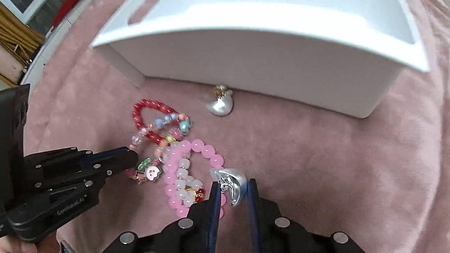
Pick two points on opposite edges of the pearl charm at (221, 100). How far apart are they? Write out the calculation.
True span ≈ 3.0 cm
Opposite edges: (215, 115), (228, 88)
Span in the image = √((228 − 215)² + (115 − 88)²) = 30 px
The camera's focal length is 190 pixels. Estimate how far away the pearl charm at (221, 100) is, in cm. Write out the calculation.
Depth = focal length × true span / span in the image = 190 × 3.0 / 30 = 19.0 cm
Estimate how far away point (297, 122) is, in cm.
15.9
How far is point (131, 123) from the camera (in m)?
0.215
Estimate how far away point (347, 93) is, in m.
0.117
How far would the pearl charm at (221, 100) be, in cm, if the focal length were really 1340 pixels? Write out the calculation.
Depth = focal length × true span / span in the image = 1340 × 3.0 / 30 = 134.0 cm
